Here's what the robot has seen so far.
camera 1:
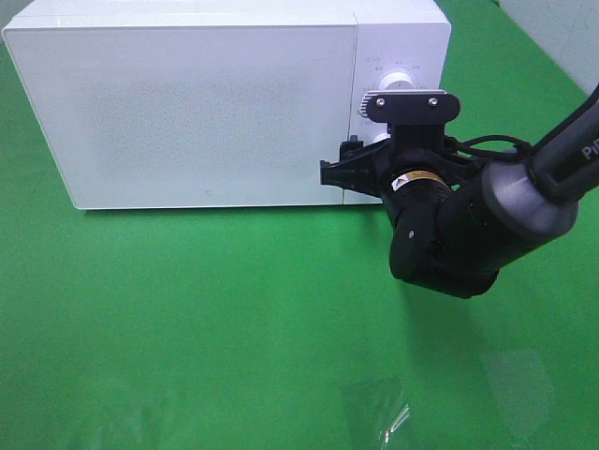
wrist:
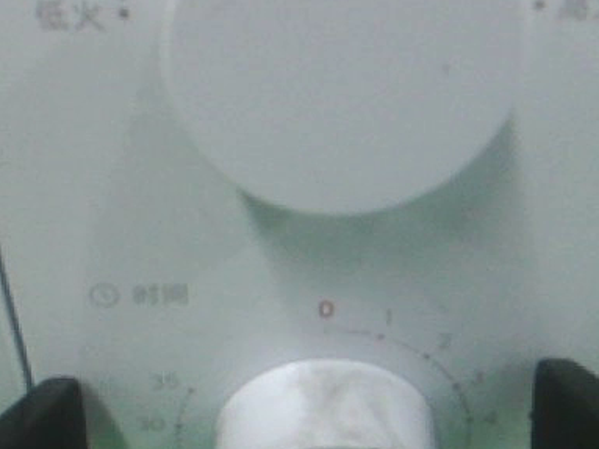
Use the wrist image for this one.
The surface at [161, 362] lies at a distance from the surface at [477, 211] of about 5.3 centimeters.
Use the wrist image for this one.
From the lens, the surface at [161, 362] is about 12.0 centimeters away.
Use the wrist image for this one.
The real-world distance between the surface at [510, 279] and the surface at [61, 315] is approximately 6.6 centimeters.
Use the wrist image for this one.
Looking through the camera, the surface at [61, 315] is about 11.5 centimeters away.
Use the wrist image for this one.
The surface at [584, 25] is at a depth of 9.4 centimeters.
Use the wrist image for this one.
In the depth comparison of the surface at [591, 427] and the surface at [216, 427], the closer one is the surface at [591, 427].
